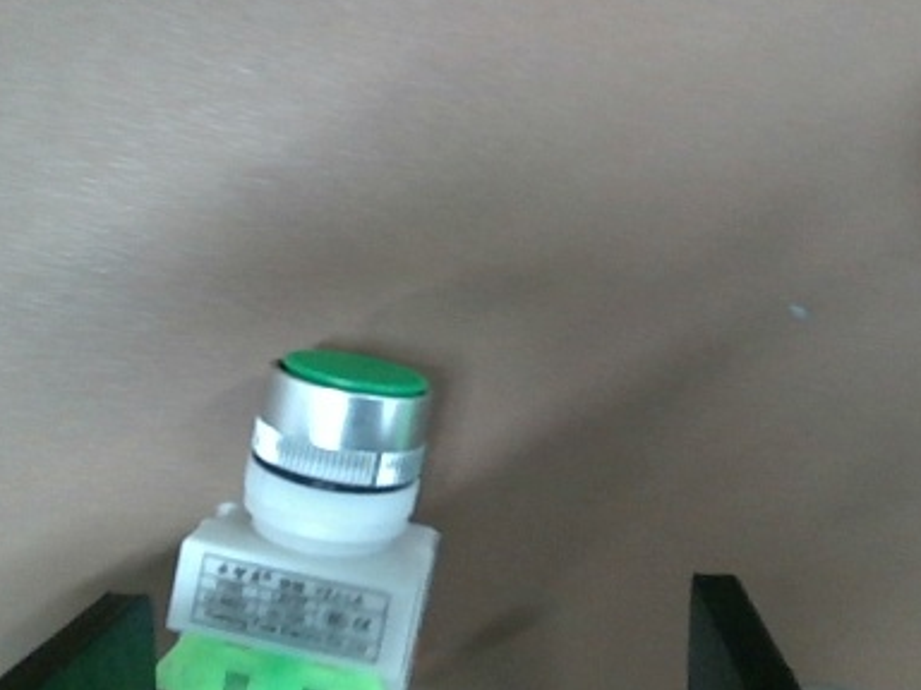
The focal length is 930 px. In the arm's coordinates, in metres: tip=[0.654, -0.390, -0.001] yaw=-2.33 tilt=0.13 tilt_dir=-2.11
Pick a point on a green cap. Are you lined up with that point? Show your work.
Green cap: at (353, 372)
Spot straight below the gripper: (421, 596)
Offset right in the image ≈ -0.011 m
Offset up in the image ≈ 0.042 m
Image right, in the arm's axes = (cos(yaw), sin(yaw)) = (cos(-2.33), sin(-2.33)) = (-0.688, -0.725)
Image up, in the arm's axes = (-sin(yaw), cos(yaw)) = (0.725, -0.688)
Move = offset right * image right + offset up * image up = -0.011 * (-0.688, -0.725) + 0.042 * (0.725, -0.688) = (0.038, -0.021) m
New position = tip + move = (0.654, -0.390) + (0.038, -0.021) = (0.692, -0.411) m
Distance to move = sqrt(0.038^2 + (-0.021)^2) = 0.043 m
Lined up (within 0.02 m)? 0.043 >= 0.02, so no
